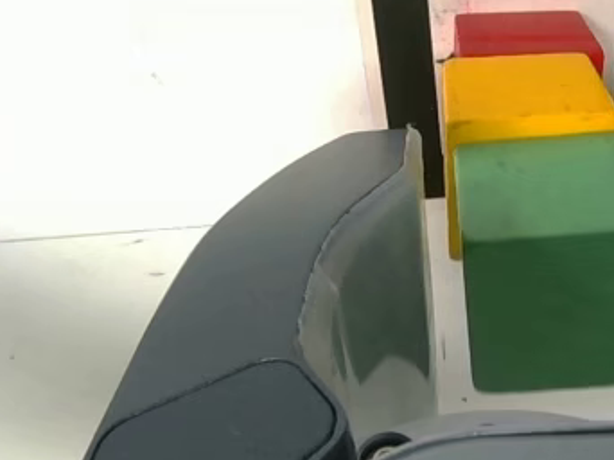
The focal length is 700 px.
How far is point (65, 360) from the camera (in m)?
0.308
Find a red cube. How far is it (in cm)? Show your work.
Location: (553, 31)
Edges: (455, 25), (600, 45)
Span in the image = √((600 − 455)² + (45 − 25)²) = 146 px
Actual span ≈ 4.5 cm
Depth = focal length × actual span ÷ span in the image = 700 × 4.5 ÷ 146 = 21.6 cm
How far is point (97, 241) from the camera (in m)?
0.274
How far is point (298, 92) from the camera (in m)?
0.242
